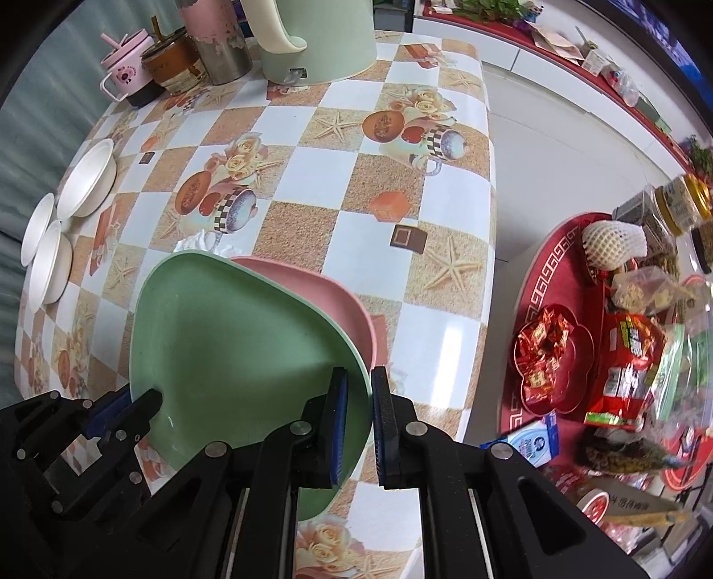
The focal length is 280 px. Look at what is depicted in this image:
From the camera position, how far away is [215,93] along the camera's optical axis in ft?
0.85

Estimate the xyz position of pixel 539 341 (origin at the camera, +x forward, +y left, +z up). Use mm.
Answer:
(326, -255, -53)

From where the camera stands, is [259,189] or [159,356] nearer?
[159,356]

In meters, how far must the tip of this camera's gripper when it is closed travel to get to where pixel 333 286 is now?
0.06

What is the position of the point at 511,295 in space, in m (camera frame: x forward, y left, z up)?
(0.444, -0.276, 0.017)

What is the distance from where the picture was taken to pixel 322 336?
0.399 feet

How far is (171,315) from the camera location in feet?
0.43

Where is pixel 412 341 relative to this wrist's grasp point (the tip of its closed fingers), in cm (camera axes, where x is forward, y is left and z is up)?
(5.5, -3.5, 1.1)

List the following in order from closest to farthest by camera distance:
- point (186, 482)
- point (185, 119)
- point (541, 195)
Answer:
point (186, 482), point (185, 119), point (541, 195)

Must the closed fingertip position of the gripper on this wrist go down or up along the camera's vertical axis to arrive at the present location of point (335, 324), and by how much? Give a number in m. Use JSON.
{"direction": "up", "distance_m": 0.028}

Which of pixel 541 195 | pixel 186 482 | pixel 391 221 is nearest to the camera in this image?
pixel 186 482

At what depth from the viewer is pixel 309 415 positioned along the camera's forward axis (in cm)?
8.8

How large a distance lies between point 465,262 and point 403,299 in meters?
0.06

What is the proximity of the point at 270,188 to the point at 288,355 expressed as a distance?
0.539 feet

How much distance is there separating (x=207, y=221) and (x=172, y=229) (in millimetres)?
44

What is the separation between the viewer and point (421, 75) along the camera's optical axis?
0.803 ft

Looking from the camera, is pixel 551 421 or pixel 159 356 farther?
pixel 551 421

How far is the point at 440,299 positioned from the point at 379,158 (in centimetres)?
13.6

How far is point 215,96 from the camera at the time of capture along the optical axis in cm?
25.7

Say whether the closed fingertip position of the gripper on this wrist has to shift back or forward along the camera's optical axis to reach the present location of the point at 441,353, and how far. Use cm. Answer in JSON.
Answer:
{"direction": "forward", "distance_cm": 5.4}

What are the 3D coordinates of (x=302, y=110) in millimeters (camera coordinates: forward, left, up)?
(240, 61, 211)

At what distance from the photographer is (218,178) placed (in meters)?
0.23

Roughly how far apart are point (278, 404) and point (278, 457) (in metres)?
0.07

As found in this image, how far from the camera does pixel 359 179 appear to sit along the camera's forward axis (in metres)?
0.22

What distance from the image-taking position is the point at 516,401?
0.36m

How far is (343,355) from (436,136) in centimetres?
22.2

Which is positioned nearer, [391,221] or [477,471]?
[477,471]
